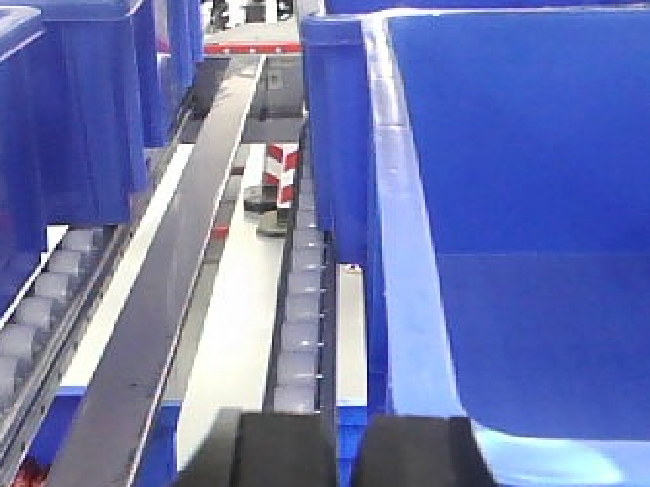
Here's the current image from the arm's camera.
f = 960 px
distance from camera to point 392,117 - 16.5 inches
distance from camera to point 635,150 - 24.1 inches
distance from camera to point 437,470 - 4.1 inches
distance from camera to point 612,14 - 22.7 inches
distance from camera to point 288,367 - 20.9 inches
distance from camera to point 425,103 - 23.6 inches
